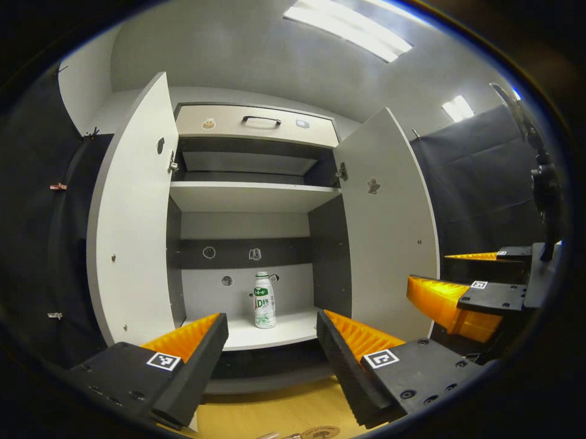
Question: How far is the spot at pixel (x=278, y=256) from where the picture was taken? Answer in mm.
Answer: 714 mm

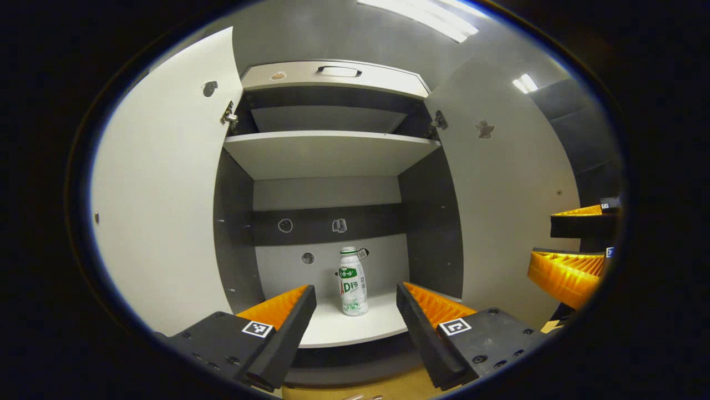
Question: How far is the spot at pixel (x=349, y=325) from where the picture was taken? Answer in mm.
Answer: 305 mm

